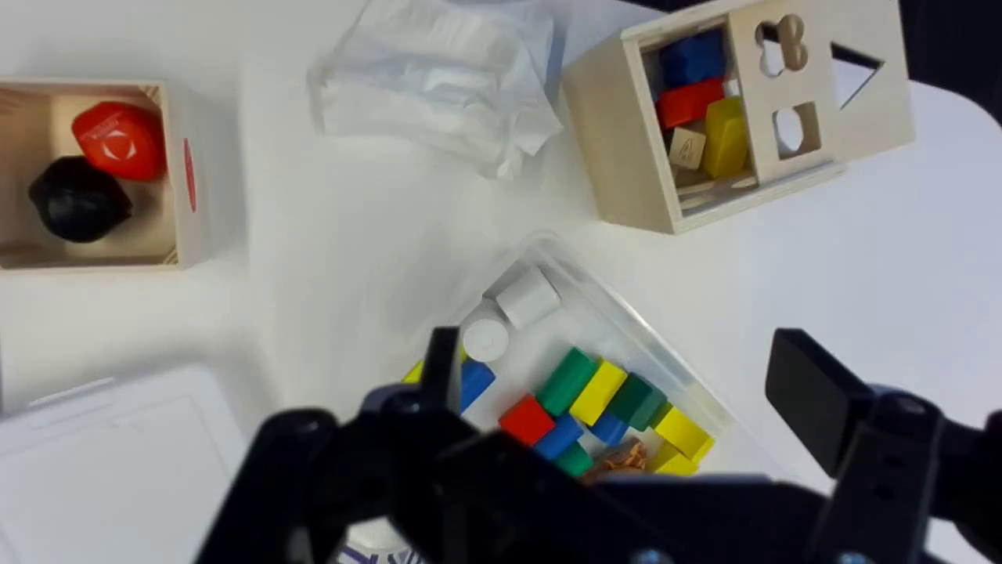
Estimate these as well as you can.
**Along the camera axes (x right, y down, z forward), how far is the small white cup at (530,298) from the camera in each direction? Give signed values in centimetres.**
(2.1, 1.2, 48.5)

